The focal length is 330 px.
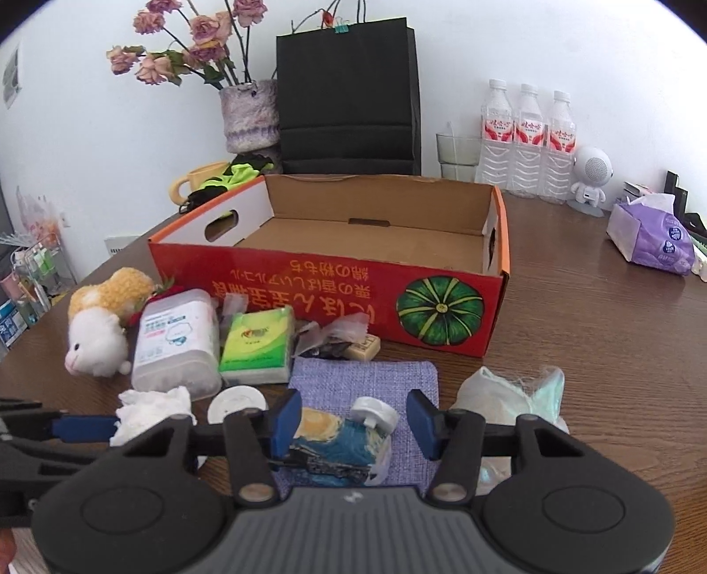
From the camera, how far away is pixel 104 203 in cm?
94.1

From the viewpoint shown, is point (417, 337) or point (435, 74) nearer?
point (417, 337)

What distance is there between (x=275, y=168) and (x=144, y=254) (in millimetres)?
304

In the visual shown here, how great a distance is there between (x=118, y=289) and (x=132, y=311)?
0.084 feet

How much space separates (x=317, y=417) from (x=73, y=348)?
21.7 centimetres

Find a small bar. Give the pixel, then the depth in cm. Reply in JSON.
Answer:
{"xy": [365, 347], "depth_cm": 22.3}

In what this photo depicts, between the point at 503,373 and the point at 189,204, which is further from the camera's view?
the point at 189,204

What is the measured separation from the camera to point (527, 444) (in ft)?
0.23

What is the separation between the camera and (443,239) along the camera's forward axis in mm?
383

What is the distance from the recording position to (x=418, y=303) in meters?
0.21

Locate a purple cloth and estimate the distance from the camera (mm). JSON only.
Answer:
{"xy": [367, 375], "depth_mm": 210}

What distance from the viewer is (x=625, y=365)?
0.666 ft

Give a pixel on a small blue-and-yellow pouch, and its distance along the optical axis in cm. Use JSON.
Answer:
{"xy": [336, 446], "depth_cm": 16.2}

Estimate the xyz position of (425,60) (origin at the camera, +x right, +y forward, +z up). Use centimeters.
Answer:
(13.4, 47.2, 49.3)

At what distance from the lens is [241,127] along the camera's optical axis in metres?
0.54

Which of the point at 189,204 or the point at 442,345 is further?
the point at 189,204

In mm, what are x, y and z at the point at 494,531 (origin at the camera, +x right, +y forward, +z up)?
(23, 43, -36)

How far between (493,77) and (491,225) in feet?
1.32

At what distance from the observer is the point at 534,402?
12.1cm

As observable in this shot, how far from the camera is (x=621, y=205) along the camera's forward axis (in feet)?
1.12
